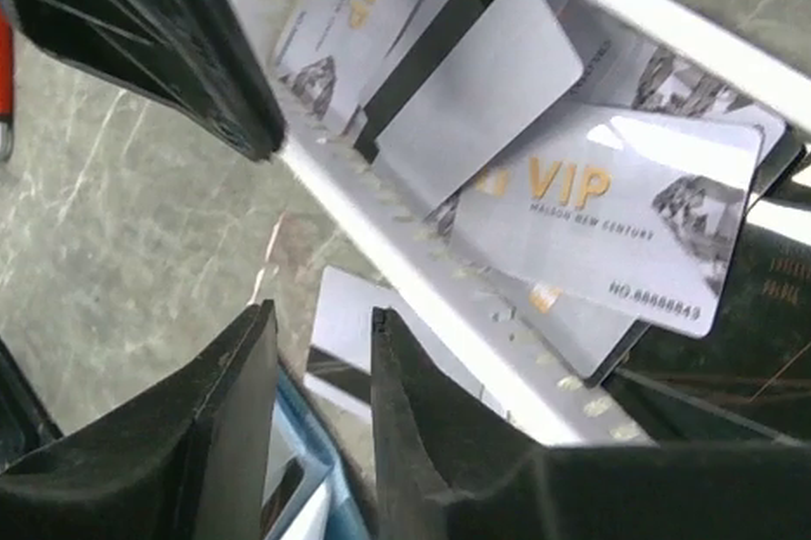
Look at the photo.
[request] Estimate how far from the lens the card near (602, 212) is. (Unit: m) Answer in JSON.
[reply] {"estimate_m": 0.211}
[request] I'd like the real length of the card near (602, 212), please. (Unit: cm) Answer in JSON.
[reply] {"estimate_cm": 7.5}
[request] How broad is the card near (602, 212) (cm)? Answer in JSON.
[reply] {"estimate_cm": 5.3}
